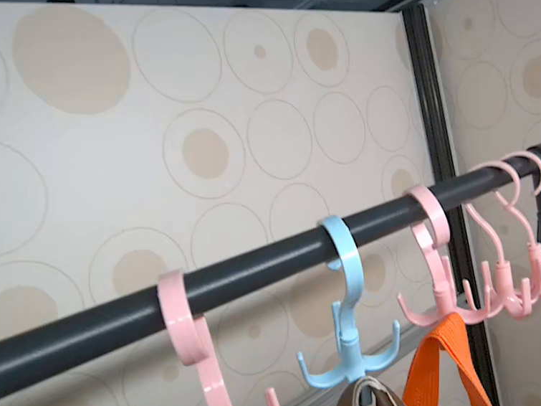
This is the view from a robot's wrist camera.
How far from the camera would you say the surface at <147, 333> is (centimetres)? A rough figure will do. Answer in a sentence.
From the viewpoint of this photo, the surface at <147, 333> is 22 centimetres away.

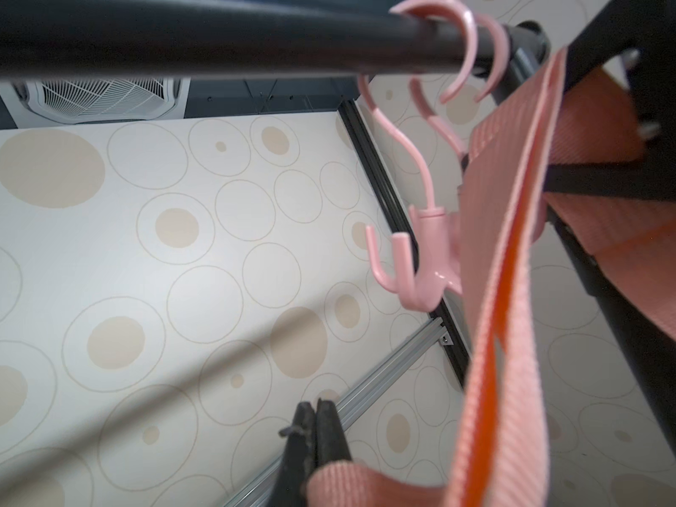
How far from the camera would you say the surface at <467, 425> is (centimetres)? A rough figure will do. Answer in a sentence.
From the viewpoint of this photo, the surface at <467, 425> is 6 centimetres away.

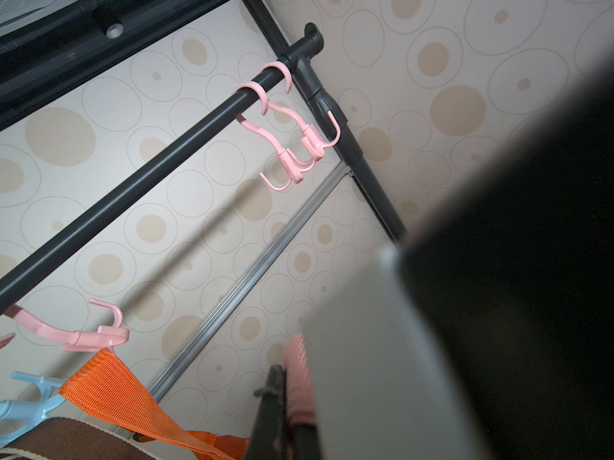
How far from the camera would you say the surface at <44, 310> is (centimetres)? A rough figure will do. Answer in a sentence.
From the viewpoint of this photo, the surface at <44, 310> is 44 centimetres away.

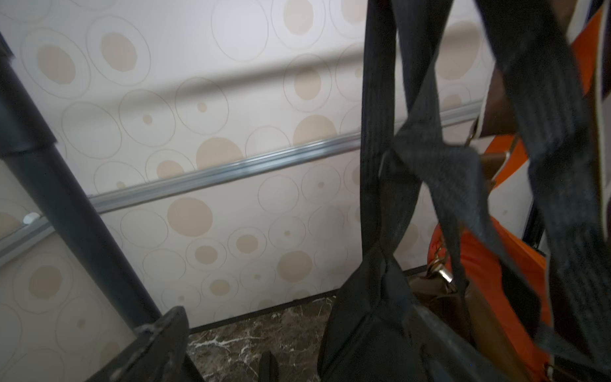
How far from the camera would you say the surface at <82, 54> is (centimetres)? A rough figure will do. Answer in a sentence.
From the viewpoint of this photo, the surface at <82, 54> is 38 centimetres away.

